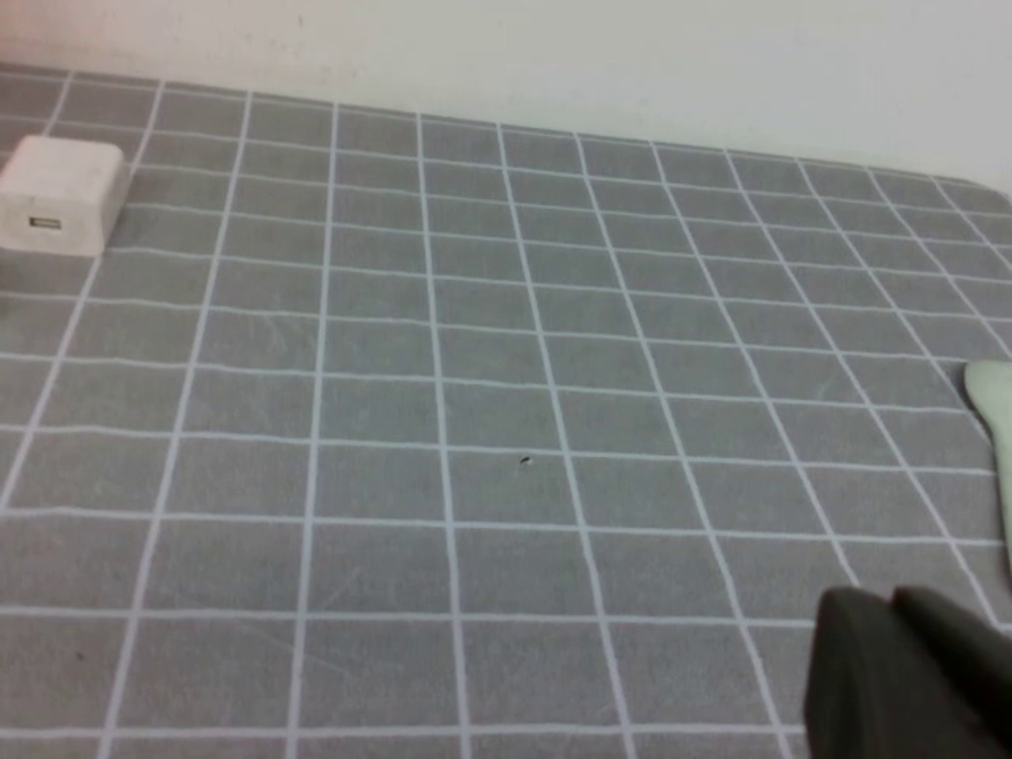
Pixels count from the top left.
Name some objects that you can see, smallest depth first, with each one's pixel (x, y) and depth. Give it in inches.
white plastic box: [60, 196]; 16.3 in
pale green object: [989, 383]; 19.0 in

